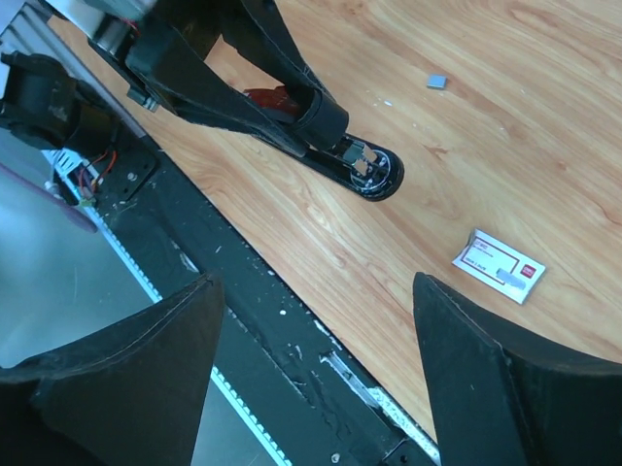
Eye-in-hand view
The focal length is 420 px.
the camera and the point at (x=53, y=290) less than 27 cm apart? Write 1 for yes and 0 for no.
0
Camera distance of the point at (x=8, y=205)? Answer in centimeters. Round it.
I'd say 60 cm.
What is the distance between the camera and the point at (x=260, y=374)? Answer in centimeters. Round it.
Roughly 43 cm from the viewpoint.
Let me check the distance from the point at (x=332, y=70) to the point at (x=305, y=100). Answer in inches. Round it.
It comes to 10 in.
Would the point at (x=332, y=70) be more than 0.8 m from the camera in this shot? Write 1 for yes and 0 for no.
0
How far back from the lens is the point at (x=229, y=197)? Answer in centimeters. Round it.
Estimated at 48 cm.
